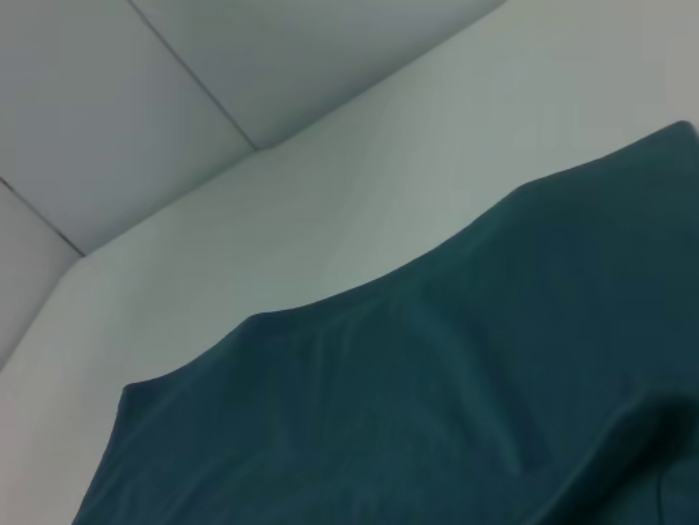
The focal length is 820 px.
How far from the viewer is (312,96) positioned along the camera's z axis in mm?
968

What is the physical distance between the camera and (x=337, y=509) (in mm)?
469

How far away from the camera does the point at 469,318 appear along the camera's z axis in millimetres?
512

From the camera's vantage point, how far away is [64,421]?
0.828 m

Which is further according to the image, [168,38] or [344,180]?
[168,38]

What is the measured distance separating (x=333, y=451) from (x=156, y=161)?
67.6 cm

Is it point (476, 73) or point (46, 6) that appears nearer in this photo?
point (476, 73)

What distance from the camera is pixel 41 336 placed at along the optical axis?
1077 mm

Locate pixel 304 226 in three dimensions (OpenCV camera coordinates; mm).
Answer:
(-43, -34, 780)

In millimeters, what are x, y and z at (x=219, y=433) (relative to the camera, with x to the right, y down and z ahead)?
(-97, 128, 609)

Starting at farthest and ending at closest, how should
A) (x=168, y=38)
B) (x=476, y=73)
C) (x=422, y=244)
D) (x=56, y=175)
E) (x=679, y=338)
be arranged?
(x=56, y=175), (x=168, y=38), (x=476, y=73), (x=422, y=244), (x=679, y=338)

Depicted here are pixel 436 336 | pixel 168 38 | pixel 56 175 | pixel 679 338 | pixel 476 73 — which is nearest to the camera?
pixel 679 338

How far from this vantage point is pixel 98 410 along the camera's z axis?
2.593ft

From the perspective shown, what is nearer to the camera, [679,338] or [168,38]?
[679,338]

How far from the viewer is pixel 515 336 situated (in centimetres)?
47.3

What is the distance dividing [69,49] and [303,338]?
22.40 inches

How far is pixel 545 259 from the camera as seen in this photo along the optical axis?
507mm

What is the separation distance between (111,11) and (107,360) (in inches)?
15.75

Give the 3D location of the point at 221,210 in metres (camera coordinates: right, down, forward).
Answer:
(-0.153, -0.062, 0.973)

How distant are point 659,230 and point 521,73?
0.293 m

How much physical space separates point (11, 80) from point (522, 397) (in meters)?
0.853

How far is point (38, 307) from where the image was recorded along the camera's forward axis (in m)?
1.171

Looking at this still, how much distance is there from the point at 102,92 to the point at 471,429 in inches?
29.70
